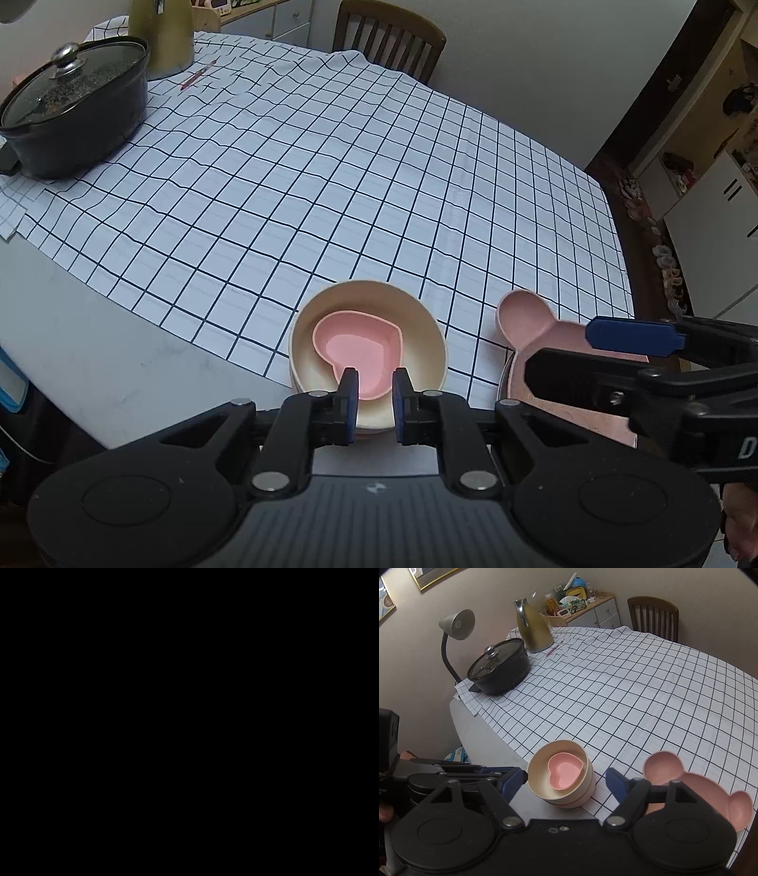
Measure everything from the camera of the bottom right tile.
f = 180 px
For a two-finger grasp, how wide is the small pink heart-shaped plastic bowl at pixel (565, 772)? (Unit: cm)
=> 6 cm
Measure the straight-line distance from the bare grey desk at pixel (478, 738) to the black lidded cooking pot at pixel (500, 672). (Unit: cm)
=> 24 cm
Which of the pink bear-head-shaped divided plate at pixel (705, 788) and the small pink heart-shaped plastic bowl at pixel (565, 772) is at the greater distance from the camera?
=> the small pink heart-shaped plastic bowl
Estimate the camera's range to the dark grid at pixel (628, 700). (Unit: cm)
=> 44 cm
